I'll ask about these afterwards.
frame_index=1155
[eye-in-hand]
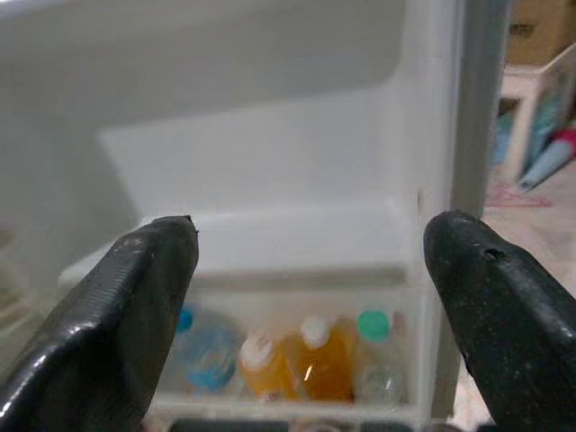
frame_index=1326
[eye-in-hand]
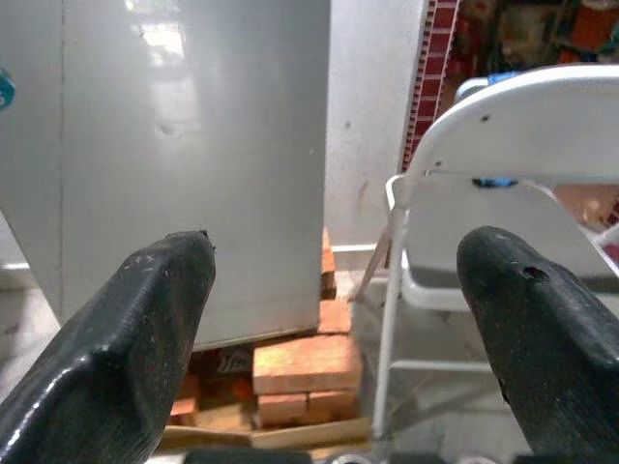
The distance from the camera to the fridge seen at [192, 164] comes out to 52.5 cm.
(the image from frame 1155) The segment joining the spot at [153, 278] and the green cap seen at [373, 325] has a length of 32.5 cm.
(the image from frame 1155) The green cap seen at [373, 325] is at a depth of 35.9 cm.
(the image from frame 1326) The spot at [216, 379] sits 92.7 cm from the camera.
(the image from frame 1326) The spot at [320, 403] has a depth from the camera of 77.6 cm.
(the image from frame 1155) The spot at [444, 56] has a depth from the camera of 17.5 cm.
